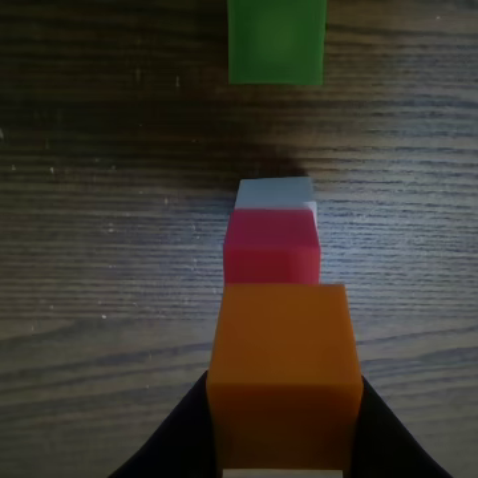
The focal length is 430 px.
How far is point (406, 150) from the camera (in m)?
0.153
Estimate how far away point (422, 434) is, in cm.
21.3
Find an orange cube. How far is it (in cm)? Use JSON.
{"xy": [284, 385], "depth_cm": 7.6}
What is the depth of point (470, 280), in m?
0.177
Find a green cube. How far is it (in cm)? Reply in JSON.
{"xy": [276, 27], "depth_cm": 11.3}
